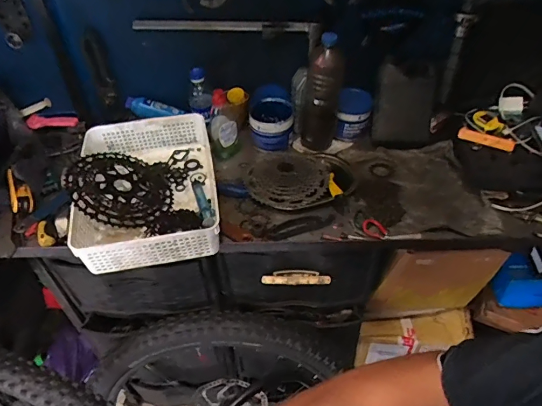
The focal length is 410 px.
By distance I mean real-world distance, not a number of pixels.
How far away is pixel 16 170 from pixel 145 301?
15.24 inches

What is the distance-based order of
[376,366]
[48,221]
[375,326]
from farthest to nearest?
[375,326], [48,221], [376,366]

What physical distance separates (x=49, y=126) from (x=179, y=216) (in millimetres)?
474

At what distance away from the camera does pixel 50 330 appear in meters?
1.31

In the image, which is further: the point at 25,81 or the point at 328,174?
the point at 25,81

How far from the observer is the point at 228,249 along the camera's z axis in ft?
2.58

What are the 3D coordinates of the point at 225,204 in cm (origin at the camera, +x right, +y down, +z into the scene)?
(-9.4, 0.3, 84.8)

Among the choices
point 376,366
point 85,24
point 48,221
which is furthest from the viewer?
point 85,24

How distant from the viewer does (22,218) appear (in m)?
0.81

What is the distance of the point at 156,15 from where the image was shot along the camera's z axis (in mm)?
881

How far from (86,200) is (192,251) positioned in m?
0.21

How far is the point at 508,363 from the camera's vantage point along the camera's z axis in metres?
0.29

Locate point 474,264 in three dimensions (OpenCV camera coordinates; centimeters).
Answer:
(45.6, 13.7, 92.0)

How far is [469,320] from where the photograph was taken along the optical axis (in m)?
1.13

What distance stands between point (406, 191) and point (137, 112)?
65.7 centimetres

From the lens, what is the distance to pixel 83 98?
1.00 metres

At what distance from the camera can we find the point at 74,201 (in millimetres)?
720

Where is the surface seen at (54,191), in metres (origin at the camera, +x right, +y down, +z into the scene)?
(-0.458, -0.023, 0.870)

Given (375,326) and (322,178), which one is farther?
(375,326)

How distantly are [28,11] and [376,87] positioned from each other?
0.78 meters

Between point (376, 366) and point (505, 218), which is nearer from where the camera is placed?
point (376, 366)

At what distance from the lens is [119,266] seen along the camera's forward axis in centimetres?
70.1

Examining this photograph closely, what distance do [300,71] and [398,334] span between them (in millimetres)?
717
